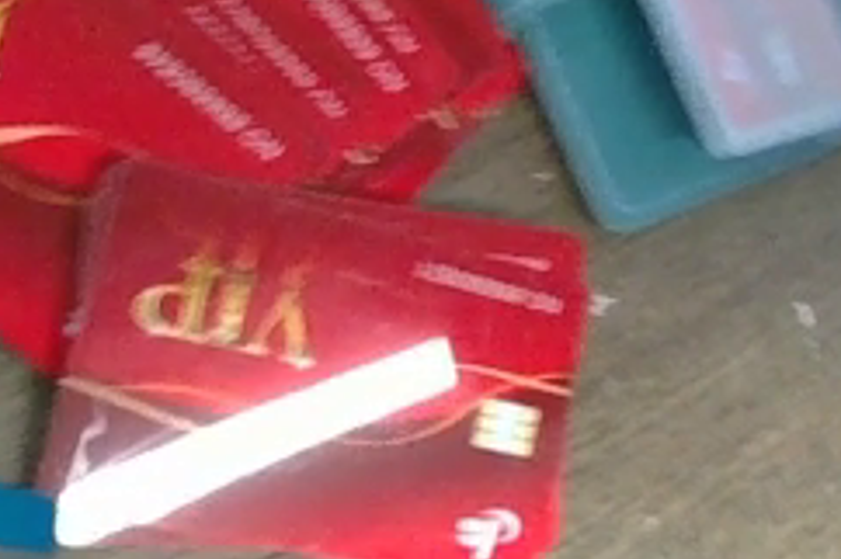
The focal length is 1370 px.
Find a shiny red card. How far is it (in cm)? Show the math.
Pixel: (238, 303)
Edges: (290, 551), (347, 198)
Apparent span = √((347 − 290)² + (551 − 198)²) = 358 px
Physical span ≈ 5.7 cm
Depth = focal length × physical span ÷ apparent span = 1370 × 5.7 ÷ 358 = 21.8 cm
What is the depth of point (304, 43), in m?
0.23
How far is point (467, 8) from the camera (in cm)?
24.6
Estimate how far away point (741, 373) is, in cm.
26.1
